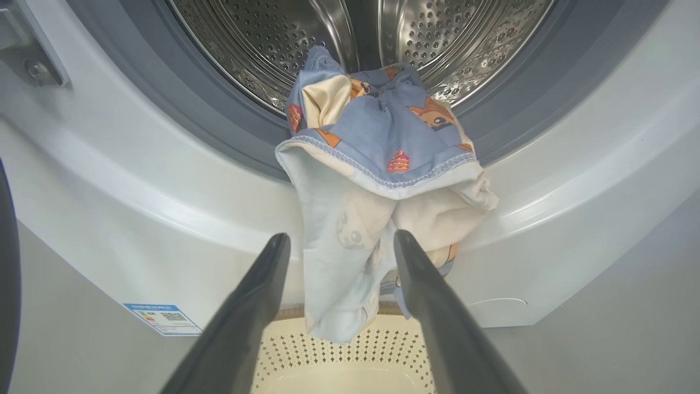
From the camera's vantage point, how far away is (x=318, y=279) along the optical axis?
8.20 inches

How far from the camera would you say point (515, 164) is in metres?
0.220

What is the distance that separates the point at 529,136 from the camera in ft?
0.667

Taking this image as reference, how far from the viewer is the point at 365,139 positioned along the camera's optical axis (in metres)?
0.188

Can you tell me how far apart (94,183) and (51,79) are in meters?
0.088

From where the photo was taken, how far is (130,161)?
0.221 m

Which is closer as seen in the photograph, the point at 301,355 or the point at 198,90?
the point at 198,90

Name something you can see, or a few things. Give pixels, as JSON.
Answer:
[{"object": "blue label sticker", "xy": [161, 319]}]

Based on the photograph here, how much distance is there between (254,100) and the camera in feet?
0.885

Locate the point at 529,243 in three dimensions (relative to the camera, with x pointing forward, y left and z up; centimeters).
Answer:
(26.8, -18.3, -5.5)

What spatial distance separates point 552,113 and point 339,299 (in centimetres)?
21.3

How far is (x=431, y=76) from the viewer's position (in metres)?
0.490

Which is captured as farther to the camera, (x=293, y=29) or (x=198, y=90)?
(x=293, y=29)

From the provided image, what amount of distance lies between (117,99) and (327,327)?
0.241m

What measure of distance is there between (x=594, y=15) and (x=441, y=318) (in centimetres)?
21.0

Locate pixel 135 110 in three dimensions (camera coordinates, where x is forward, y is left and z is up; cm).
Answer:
(19.1, 15.4, 5.7)

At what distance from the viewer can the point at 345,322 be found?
23.3 centimetres

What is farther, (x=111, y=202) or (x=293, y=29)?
(x=293, y=29)
